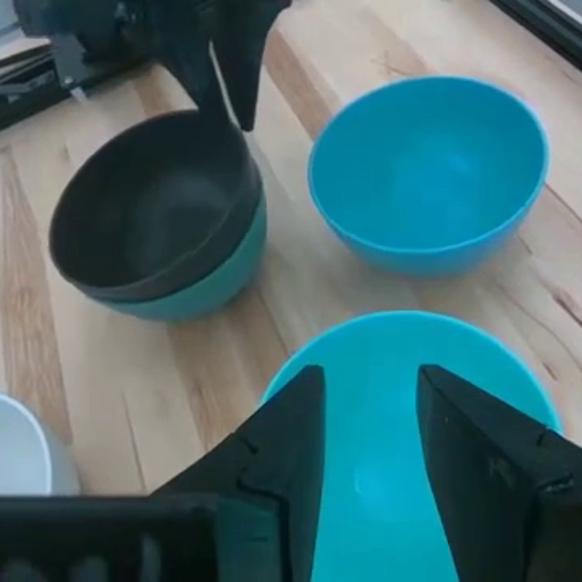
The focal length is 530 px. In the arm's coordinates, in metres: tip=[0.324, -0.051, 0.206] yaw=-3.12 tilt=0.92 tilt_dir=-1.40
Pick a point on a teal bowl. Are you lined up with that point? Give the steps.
Teal bowl: at (207, 282)
Going straight down, the gripper lands at: (415, 525)
Offset right in the picture ≈ -0.115 m
Offset up in the picture ≈ 0.138 m
Picture right, in the arm's axes = (cos(yaw), sin(yaw)) = (cos(-3.12), sin(-3.12)) = (-1.000, -0.022)
Picture up, in the arm's axes = (-sin(yaw), cos(yaw)) = (0.022, -1.000)
Move = offset right × picture right + offset up × picture up = -0.115 × (-1.000, -0.022) + 0.138 × (0.022, -1.000) = (0.118, -0.135) m
Goal = tip + move = (0.324, -0.051) + (0.118, -0.135) = (0.442, -0.186) m
Distance to move = √(0.118² + (-0.135)²) = 0.179 m
Lined up (within 0.02 m)? 0.179 ≥ 0.02, so no
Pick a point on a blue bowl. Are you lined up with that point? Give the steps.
Blue bowl: at (430, 168)
Going straight down, the gripper lands at: (415, 525)
Offset right in the picture ≈ 0.034 m
Offset up in the picture ≈ 0.249 m
Picture right, in the arm's axes = (cos(yaw), sin(yaw)) = (cos(-3.12), sin(-3.12)) = (-1.000, -0.022)
Picture up, in the arm's axes = (-sin(yaw), cos(yaw)) = (0.022, -1.000)
Move = offset right × picture right + offset up × picture up = 0.034 × (-1.000, -0.022) + 0.249 × (0.022, -1.000) = (-0.029, -0.250) m
Goal = tip + move = (0.324, -0.051) + (-0.029, -0.250) = (0.295, -0.301) m
Distance to move = √((-0.029)² + (-0.250)²) = 0.252 m
Lined up (within 0.02 m)? 0.252 ≥ 0.02, so no
